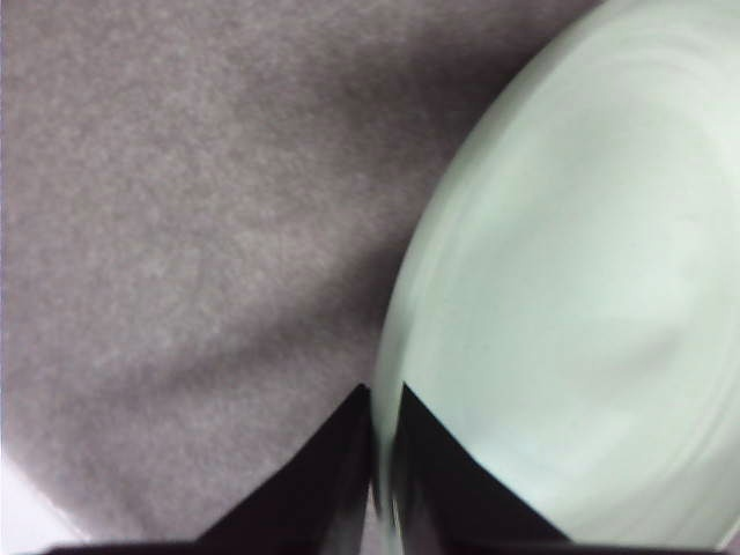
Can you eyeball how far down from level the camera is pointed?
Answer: 66°.
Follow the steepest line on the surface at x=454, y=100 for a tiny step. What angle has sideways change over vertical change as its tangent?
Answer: 90°.
